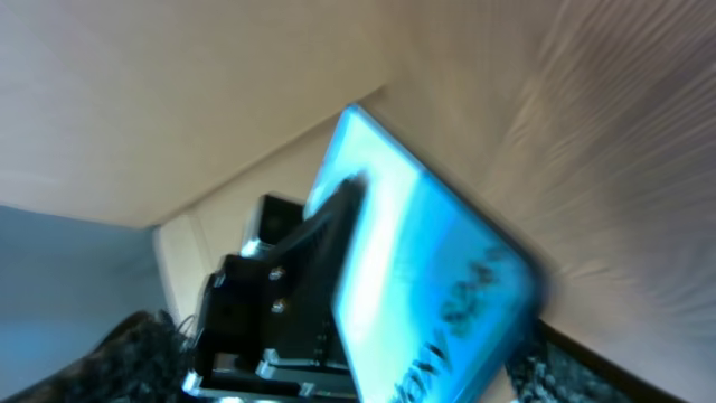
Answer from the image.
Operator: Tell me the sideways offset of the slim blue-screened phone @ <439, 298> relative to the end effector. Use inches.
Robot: 0.9 inches to the right.
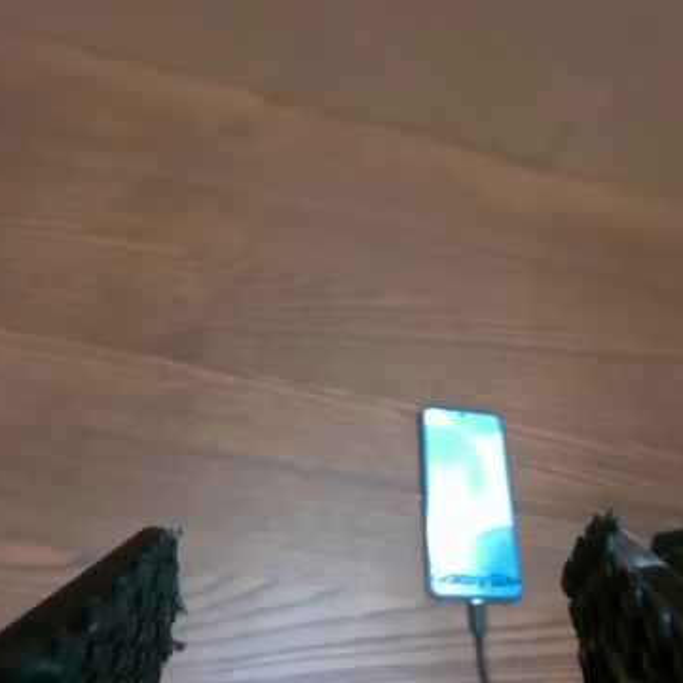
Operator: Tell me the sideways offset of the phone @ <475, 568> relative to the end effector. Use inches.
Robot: 3.6 inches to the right.
